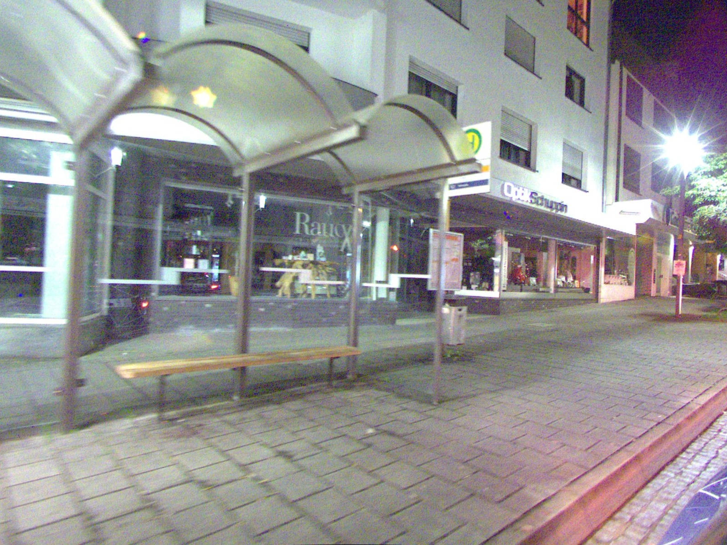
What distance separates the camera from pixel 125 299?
749 centimetres

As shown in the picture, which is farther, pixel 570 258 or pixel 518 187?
pixel 570 258

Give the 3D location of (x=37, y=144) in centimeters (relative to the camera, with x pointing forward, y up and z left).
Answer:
(653, 183, 483)

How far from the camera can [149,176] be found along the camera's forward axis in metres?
8.09

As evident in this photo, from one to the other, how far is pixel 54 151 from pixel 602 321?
12.4 metres

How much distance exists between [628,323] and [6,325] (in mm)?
12748

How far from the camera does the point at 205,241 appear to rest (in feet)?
58.6

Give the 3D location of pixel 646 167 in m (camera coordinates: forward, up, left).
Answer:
(20.64, 4.56, -12.76)

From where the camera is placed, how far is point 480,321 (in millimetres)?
11093

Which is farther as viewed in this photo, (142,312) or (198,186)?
(198,186)

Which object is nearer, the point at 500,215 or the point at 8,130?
the point at 8,130

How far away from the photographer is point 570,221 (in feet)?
49.3

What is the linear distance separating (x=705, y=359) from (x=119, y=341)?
9117 millimetres

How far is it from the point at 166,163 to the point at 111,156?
95 cm

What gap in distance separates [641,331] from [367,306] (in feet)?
19.2

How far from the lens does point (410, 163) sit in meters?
4.81

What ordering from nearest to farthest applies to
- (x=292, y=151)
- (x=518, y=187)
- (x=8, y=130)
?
1. (x=292, y=151)
2. (x=8, y=130)
3. (x=518, y=187)

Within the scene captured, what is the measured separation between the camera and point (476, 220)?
486 inches

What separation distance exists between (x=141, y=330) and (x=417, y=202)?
6.48 m

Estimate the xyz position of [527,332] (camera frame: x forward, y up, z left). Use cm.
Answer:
(963, -121, -346)

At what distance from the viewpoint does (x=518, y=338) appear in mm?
8800

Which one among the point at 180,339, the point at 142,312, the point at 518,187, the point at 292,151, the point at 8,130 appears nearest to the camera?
the point at 292,151

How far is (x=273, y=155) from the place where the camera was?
13.7 ft
